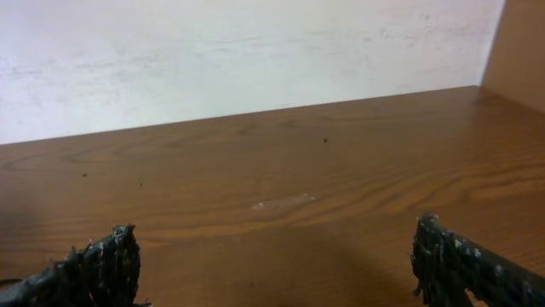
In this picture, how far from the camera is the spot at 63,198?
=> 16.4 in
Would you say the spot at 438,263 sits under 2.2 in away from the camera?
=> No
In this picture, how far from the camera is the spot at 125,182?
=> 17.2 in
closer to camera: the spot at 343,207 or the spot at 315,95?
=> The spot at 343,207
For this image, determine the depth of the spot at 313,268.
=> 11.0 in
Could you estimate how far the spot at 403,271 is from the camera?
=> 10.5 in
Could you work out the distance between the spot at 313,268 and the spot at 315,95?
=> 16.8 in
